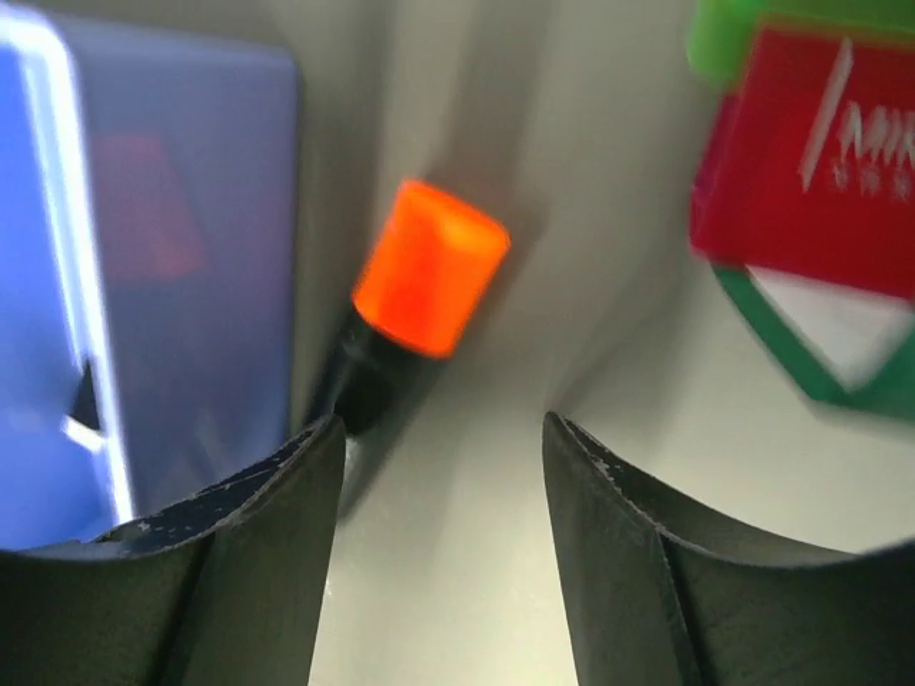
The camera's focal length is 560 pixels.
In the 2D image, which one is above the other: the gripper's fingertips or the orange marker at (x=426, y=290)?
In the 2D image, the orange marker at (x=426, y=290) is above the gripper's fingertips.

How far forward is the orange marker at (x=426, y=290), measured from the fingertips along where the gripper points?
It's 1.2 centimeters.

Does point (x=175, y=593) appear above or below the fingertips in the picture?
In the picture, point (x=175, y=593) is below the fingertips.

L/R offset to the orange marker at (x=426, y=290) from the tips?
Close to 0.3 centimeters to the left.

